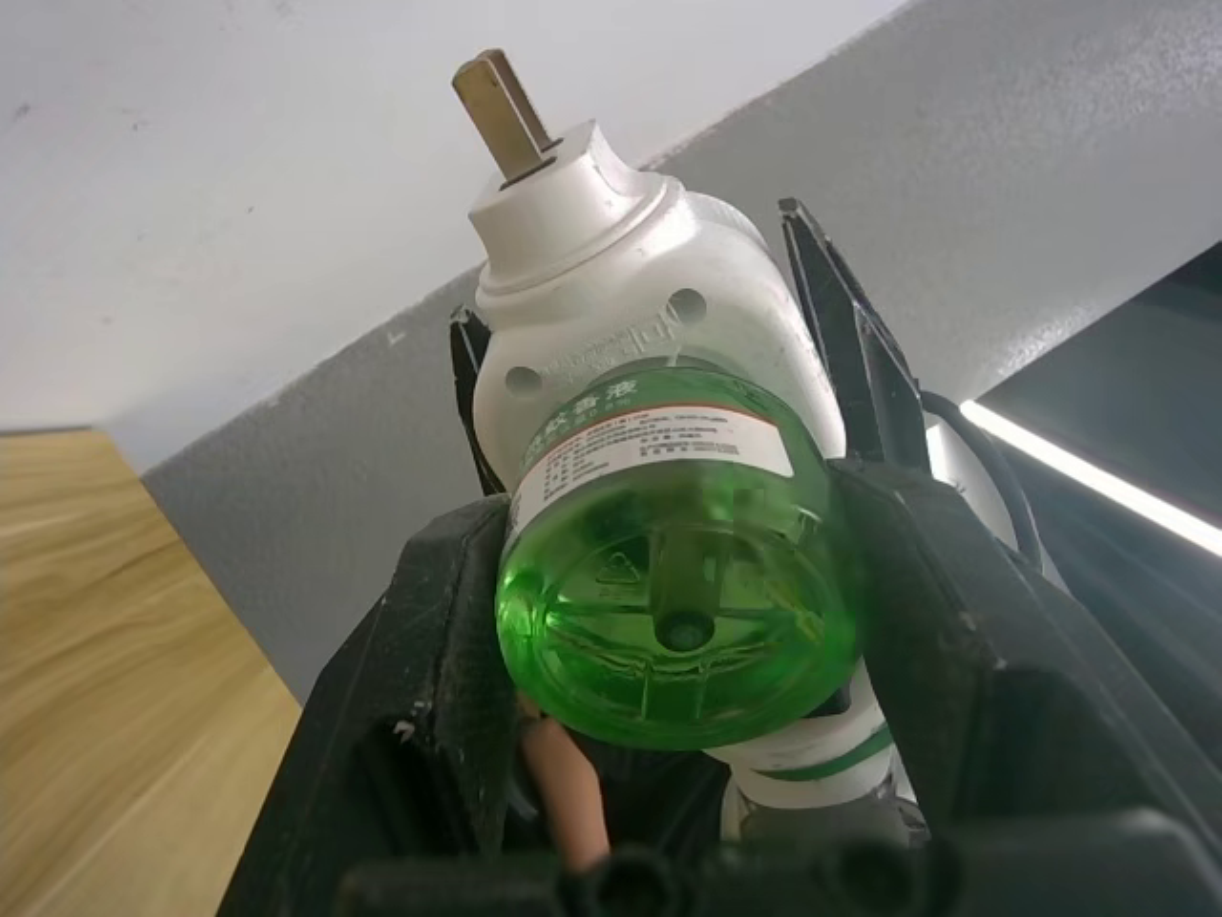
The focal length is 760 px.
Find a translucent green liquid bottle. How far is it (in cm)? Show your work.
Location: (673, 616)
Opposite edges: (642, 371), (692, 748)
Apparent span = sqrt((692 - 642)^2 + (748 - 371)^2) = 380 px
Real span: about 4.7 cm
Distance = focal length * real span / apparent span = 760 * 4.7 / 380 = 9.4 cm
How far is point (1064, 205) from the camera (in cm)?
69.2
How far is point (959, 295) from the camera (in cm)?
70.6
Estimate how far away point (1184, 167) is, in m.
0.70
